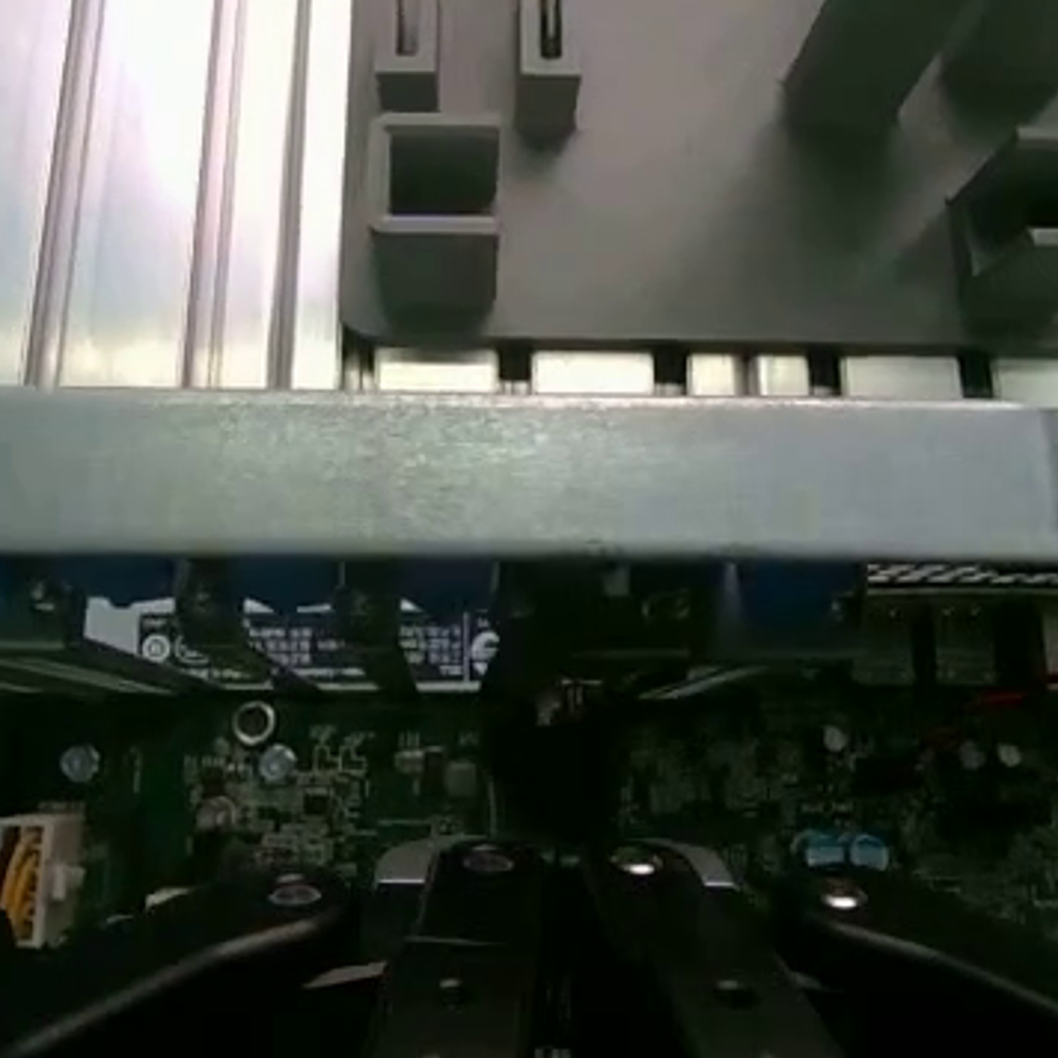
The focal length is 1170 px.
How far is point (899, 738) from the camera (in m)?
0.252
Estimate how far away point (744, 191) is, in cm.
31.2
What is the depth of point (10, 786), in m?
0.247
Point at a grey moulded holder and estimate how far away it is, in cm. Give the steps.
Position in the image: (432, 185)
Opposite edges: (370, 219), (497, 219)
Size in pixels = 497 - 370 = 127 px
Real size ≈ 2.9 cm
Distance from the camera = focal length · real size / size in pixels = 1170 · 2.9 / 127 = 26.7 cm
